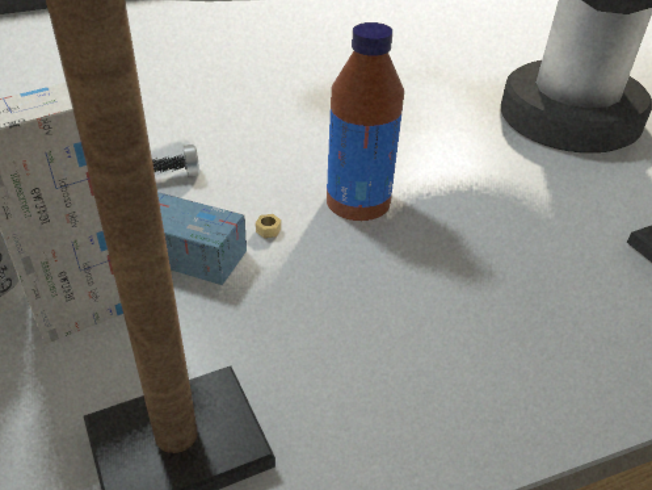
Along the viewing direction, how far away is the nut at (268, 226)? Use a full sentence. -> Looking through the camera, the nut at (268, 226) is about 54.9 centimetres away.
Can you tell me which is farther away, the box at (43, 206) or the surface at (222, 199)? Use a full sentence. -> When the box at (43, 206) and the surface at (222, 199) are compared by camera distance, the farther is the surface at (222, 199).
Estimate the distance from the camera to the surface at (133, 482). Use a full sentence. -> The estimated depth of the surface at (133, 482) from the camera is 36.3 centimetres.
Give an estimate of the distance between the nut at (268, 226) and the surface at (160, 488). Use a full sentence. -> Measured in 3D, the distance from the nut at (268, 226) to the surface at (160, 488) is 24.5 centimetres.
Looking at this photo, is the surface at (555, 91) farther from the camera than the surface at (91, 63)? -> yep
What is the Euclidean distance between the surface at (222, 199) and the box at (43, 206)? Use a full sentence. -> As the crow flies, the surface at (222, 199) to the box at (43, 206) is 21.4 centimetres.
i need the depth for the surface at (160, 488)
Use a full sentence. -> The surface at (160, 488) has a depth from the camera of 36.1 centimetres.
